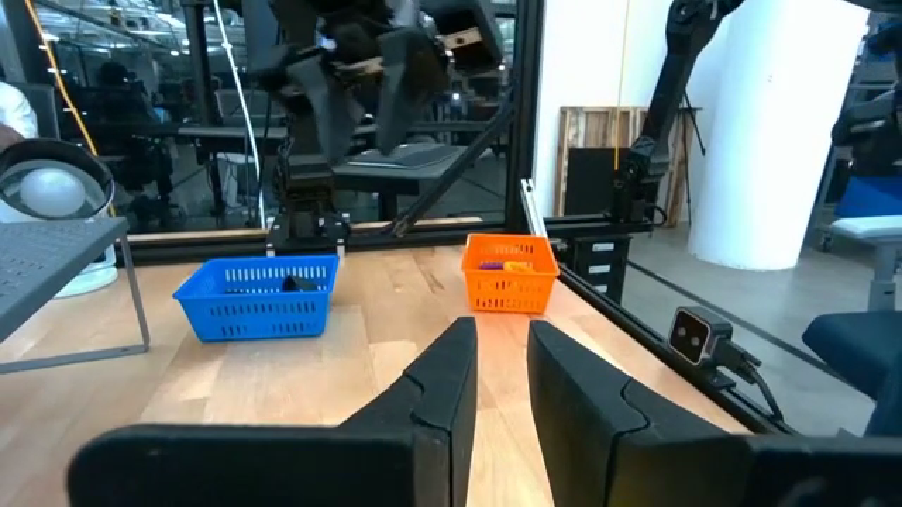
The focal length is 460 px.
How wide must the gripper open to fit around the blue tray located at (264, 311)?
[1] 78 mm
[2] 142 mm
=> 2
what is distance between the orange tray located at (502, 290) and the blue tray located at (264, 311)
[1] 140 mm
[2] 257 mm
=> 2
